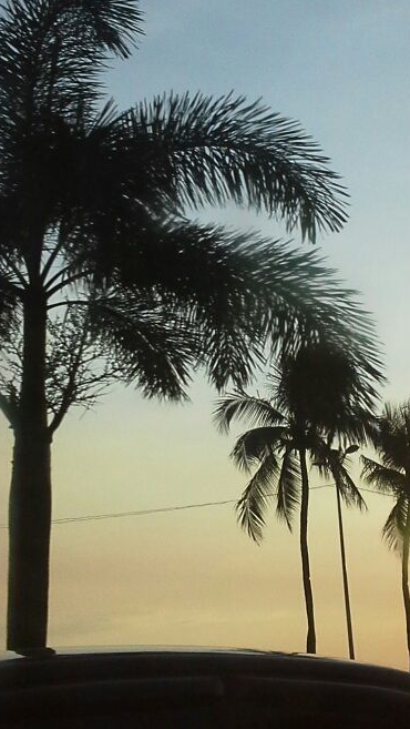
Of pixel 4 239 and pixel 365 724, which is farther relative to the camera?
pixel 4 239

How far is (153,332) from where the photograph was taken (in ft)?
40.5

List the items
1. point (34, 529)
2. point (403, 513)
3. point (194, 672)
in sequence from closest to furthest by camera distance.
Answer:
point (194, 672)
point (34, 529)
point (403, 513)

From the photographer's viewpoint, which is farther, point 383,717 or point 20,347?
point 20,347

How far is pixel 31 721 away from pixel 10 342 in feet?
28.1

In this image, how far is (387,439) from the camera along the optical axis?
45727 millimetres

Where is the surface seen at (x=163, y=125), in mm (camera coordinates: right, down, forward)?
(-423, -2416, 12434)

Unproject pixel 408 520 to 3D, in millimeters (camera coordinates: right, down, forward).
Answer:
(7587, 5804, 46307)

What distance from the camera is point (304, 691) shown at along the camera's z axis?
3854mm

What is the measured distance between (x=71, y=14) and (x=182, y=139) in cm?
193

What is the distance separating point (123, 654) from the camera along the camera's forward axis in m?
3.96

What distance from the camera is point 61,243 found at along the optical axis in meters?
12.0

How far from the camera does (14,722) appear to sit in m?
3.66

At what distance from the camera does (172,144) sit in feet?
40.5

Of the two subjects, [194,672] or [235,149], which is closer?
[194,672]

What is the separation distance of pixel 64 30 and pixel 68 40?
111mm

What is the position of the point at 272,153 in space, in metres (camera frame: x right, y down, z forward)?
(0.67, -2.12, 12.30)

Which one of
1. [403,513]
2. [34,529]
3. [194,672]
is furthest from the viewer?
[403,513]

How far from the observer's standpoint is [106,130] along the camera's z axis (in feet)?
40.3

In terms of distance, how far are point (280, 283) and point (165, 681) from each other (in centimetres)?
828

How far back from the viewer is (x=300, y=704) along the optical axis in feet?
12.6

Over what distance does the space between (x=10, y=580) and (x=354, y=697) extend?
25.0 feet

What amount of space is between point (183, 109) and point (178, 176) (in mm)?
763
